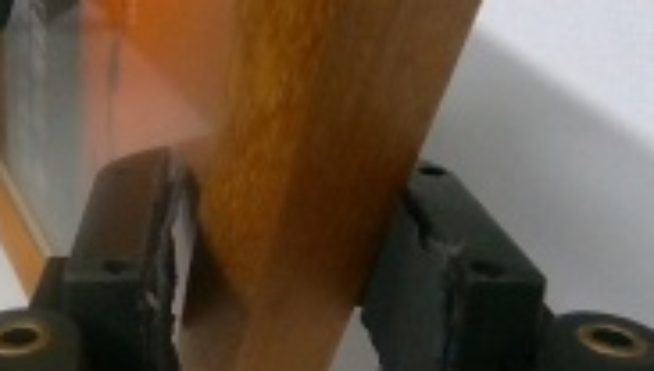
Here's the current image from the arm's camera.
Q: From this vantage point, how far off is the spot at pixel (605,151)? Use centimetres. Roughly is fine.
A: 20
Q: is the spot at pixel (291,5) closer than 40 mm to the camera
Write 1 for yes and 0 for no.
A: 0
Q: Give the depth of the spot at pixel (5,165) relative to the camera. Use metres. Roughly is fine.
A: 0.19
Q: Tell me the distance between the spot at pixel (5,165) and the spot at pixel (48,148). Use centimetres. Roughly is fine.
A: 4
